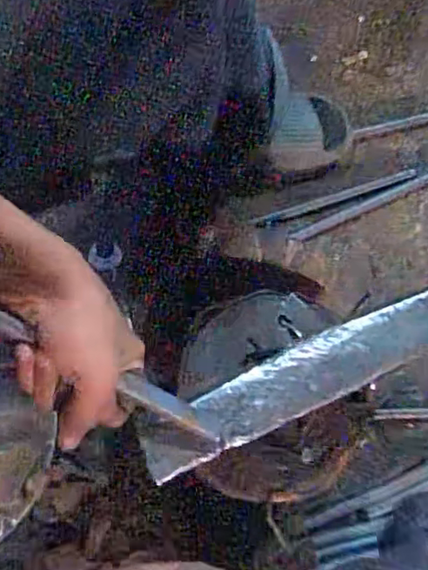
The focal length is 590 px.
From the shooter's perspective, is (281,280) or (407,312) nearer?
(407,312)

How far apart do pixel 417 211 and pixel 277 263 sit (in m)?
0.306

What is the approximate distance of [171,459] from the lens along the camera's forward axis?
1.338 feet

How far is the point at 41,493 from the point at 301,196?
22.29 inches

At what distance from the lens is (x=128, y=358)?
14.74 inches

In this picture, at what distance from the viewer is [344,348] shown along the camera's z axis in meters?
0.444

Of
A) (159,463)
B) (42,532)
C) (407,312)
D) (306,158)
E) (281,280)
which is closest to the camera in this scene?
(42,532)

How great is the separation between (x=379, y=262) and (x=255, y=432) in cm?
45.6

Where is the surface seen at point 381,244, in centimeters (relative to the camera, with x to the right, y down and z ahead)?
(22.7, -5.7, 82.3)

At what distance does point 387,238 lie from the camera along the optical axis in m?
0.825

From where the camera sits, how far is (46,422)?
353 millimetres

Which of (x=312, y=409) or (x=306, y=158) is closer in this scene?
(x=312, y=409)

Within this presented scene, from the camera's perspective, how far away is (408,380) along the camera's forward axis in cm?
45.6

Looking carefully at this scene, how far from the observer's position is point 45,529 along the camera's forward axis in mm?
336

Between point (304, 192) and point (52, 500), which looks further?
point (304, 192)

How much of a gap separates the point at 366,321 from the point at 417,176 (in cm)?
46.6

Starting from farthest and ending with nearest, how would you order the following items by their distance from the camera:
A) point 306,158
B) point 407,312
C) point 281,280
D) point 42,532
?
point 306,158 > point 281,280 > point 407,312 > point 42,532

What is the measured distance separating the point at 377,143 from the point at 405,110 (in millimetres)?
65

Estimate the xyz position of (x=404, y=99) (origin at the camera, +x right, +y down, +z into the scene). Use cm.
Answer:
(27.5, -26.9, 86.3)

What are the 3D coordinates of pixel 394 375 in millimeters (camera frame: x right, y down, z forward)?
(131, 65, 452)

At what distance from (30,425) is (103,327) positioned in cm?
7.3

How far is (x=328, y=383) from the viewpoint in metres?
0.441

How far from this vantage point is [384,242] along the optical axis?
2.706 ft
